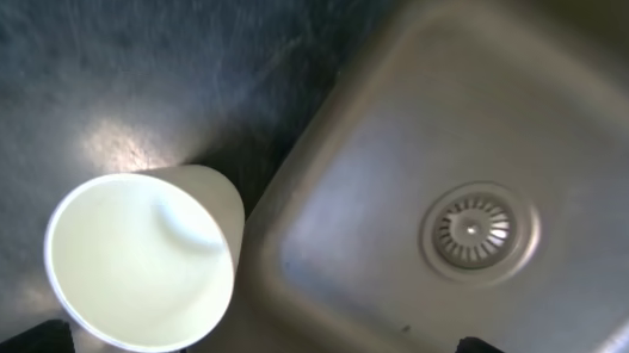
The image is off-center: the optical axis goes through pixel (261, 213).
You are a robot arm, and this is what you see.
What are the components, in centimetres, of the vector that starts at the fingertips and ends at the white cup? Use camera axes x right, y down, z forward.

(-6.6, -2.0, 11.7)

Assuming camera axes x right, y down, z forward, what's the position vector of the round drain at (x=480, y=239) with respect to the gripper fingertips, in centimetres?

(21.7, -0.9, 28.9)

